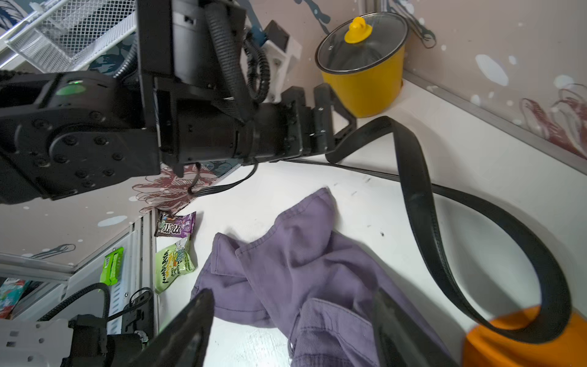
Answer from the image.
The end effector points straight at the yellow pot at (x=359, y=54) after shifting 0.12 m right and 0.11 m up.
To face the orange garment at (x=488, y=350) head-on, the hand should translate 0.22 m right and 0.17 m down.
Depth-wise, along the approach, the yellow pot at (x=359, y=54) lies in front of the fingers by 0.37 m.
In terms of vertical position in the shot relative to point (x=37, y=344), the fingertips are further up.
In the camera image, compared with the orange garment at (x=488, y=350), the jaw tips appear higher.
